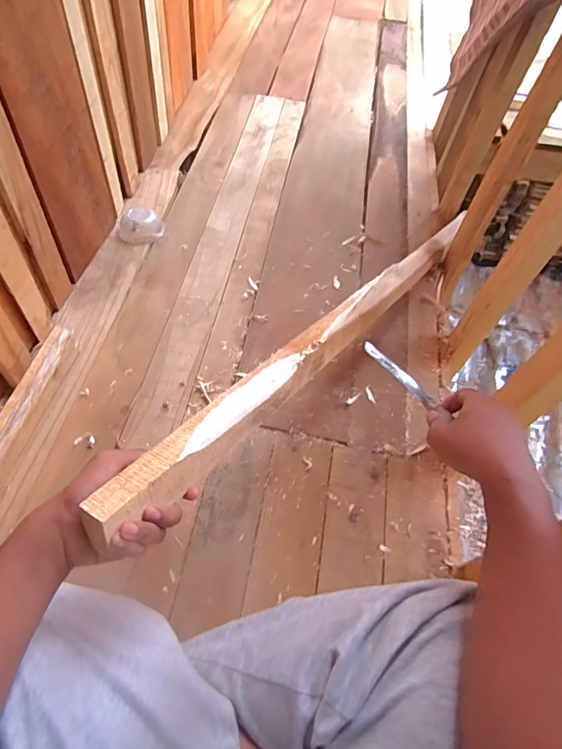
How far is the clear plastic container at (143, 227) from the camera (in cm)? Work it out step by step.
Edge pixels: (118, 225), (164, 225)
Real span ≈ 10.1 cm
Span in pixels = 164 - 118 = 46 px
Focal length ≈ 440 px
Distance from the camera = focal length * real span / span in pixels = 440 * 10.1 / 46 = 96.6 cm
